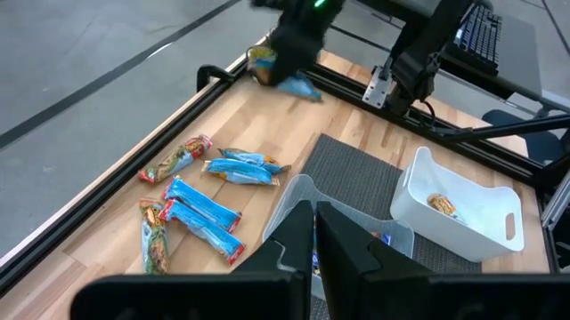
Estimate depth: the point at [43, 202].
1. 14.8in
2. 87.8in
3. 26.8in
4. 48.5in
4. 48.5in
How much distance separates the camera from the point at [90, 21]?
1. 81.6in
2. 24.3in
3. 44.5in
1. 81.6in
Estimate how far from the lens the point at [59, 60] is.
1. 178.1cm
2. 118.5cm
1. 178.1cm
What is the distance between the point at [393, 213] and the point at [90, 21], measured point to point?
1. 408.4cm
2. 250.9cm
2. 250.9cm
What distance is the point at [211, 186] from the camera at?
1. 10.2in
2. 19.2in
2. 19.2in
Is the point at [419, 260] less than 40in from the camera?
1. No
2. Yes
2. Yes
